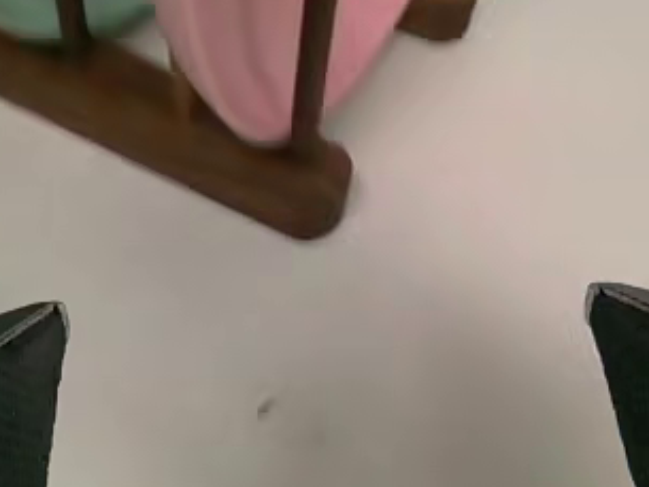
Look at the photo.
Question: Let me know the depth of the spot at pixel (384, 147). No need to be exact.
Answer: 273 millimeters

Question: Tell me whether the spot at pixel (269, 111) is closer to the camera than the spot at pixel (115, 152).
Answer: yes

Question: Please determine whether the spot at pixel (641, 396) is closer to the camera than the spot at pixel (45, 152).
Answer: yes

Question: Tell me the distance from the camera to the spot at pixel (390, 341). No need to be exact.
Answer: 225 millimeters

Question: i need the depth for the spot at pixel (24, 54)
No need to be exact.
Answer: 254 millimeters

